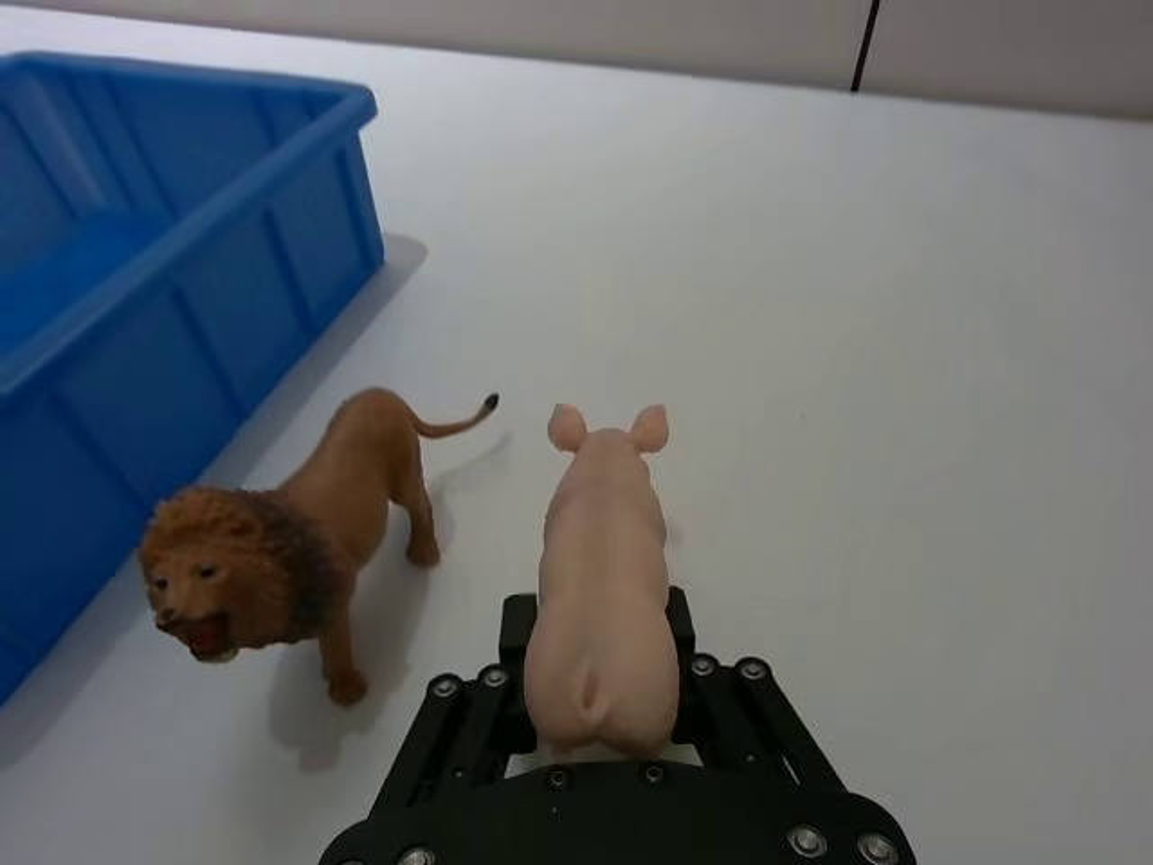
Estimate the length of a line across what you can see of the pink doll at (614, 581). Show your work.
Physical size ≈ 2.7 cm
Edge pixels: (539, 581), (669, 581)
Size in pixels = 669 - 539 = 130 px
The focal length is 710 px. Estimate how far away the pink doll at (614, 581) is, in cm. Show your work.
Depth = focal length * physical size / size in pixels = 710 * 2.7 / 130 = 14.7 cm
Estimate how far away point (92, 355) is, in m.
0.177
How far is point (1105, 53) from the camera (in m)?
0.379
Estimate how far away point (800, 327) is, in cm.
27.8
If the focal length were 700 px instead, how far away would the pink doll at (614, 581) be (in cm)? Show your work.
Depth = focal length * physical size / size in pixels = 700 * 2.7 / 130 = 14.5 cm
